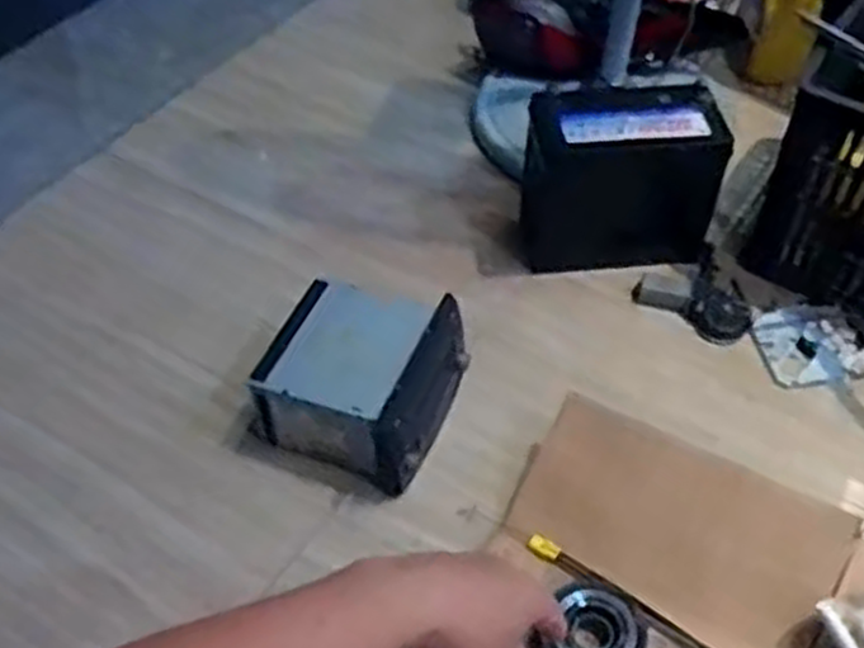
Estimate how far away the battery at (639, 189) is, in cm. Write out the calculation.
Endpoints: (520, 178), (724, 176)
Real size ≈ 26.2 cm
Apparent size = √((724 - 520)² + (178 - 176)²) = 204 px
Focal length ≈ 970 px
Depth = focal length × real size / apparent size = 970 × 26.2 / 204 = 124.6 cm
